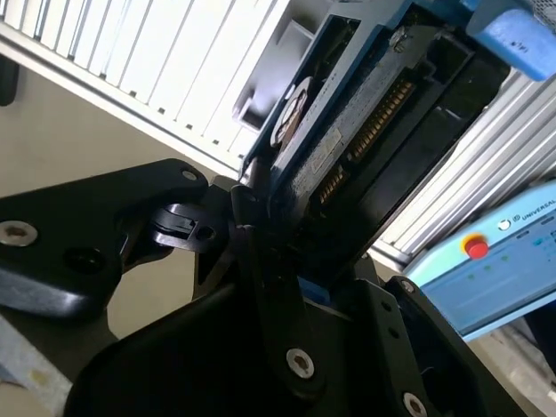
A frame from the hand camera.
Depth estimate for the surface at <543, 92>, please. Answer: 43.8 centimeters, roughly.
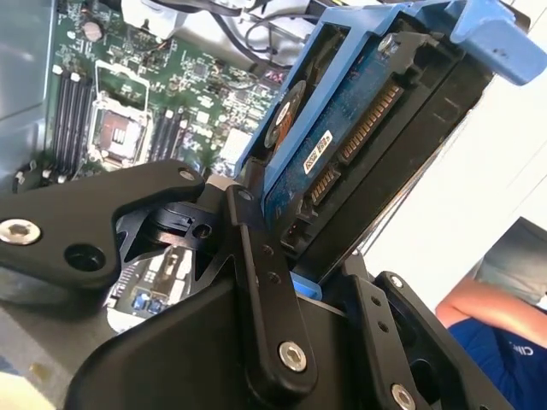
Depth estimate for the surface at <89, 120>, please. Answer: 44.0 centimeters, roughly.
